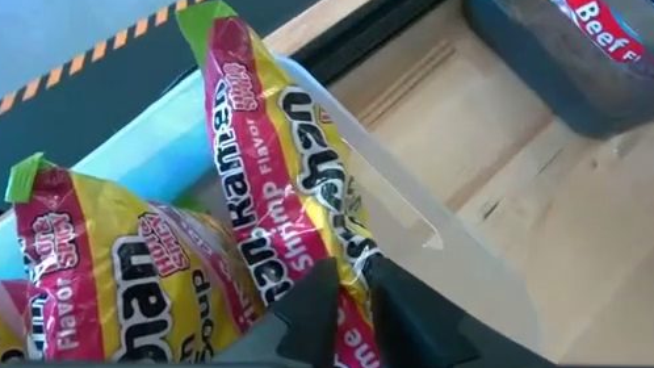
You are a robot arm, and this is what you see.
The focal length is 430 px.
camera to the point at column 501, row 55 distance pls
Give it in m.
0.251 metres
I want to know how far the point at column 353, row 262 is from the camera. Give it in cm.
10.6 centimetres
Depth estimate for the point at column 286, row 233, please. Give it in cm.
11.2 centimetres
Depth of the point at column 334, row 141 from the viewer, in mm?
122 millimetres
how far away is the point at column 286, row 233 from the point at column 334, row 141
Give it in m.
0.030 metres
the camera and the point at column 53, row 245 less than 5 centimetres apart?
nope
